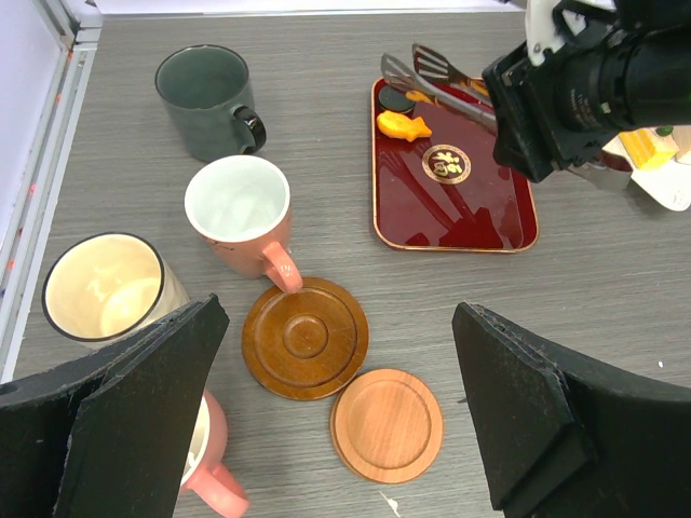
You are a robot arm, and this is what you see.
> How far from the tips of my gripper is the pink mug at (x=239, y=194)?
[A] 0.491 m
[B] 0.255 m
[B] 0.255 m
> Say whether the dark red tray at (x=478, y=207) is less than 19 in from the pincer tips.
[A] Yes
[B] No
[A] Yes
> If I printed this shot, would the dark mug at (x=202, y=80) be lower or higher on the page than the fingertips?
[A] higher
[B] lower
[A] higher
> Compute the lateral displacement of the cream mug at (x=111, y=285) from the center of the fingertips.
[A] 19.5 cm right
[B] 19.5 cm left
[B] 19.5 cm left
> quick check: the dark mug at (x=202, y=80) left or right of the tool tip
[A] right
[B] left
[B] left
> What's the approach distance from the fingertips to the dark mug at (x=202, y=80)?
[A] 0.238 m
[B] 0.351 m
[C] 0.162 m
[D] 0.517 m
[B] 0.351 m
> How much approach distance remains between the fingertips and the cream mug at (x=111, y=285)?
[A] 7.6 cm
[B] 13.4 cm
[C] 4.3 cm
[B] 13.4 cm
